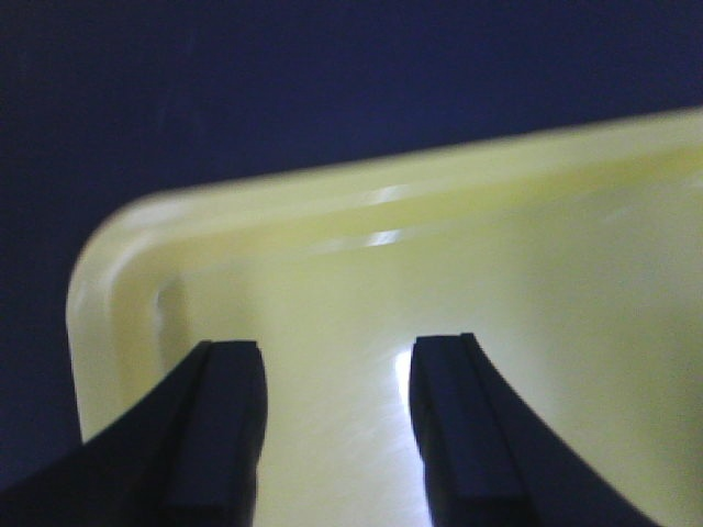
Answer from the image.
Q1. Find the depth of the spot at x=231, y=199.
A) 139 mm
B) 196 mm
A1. B

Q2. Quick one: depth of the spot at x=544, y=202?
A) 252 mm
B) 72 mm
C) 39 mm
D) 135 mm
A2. A

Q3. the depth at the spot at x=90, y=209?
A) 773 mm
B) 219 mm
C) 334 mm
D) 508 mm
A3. B

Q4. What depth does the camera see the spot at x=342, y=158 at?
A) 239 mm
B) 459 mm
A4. A

